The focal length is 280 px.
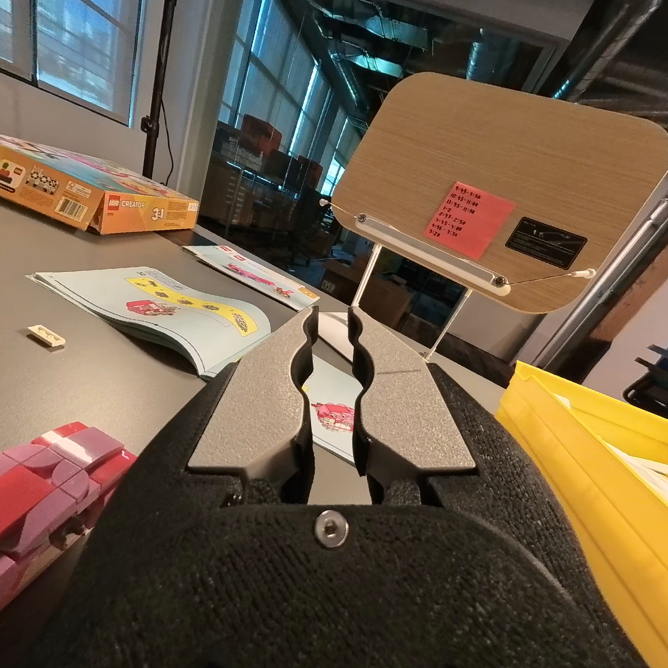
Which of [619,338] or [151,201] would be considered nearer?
[151,201]

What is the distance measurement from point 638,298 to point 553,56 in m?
1.878

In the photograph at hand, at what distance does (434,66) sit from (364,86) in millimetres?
1550

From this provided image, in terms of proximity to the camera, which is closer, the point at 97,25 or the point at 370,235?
the point at 370,235

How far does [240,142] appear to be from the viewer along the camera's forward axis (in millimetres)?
3438

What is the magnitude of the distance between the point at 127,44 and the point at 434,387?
3.952 m

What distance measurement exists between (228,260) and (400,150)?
33.5cm

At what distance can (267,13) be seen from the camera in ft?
11.275

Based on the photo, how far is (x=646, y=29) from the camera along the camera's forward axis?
2.042 metres

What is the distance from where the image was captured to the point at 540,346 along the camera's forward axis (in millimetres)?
3549

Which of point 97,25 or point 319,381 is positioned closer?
point 319,381

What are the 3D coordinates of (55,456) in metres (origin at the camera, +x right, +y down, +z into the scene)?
(-0.100, 0.044, 0.101)

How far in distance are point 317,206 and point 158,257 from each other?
3.874m

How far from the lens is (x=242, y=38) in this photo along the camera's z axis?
10.862 ft

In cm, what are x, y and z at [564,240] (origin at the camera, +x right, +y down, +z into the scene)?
(25.8, -10.4, 31.4)

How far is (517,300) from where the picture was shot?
12.77 inches

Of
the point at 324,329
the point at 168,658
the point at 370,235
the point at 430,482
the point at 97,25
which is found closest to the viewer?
the point at 168,658

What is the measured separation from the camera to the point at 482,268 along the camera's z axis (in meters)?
0.324

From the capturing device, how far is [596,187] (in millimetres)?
308

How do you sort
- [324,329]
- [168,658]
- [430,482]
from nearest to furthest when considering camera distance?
[168,658] → [430,482] → [324,329]

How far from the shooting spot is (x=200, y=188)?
3301 mm

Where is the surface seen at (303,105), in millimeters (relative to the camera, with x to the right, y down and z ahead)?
(-523, -3897, 4777)

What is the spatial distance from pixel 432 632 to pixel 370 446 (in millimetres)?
34
